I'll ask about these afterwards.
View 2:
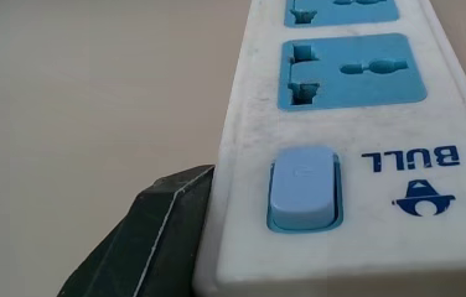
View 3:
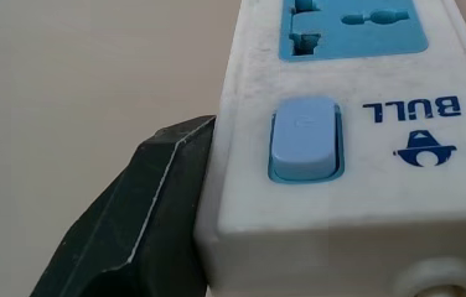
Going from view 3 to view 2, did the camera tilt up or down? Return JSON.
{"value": "up"}
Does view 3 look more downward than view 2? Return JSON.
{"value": "yes"}
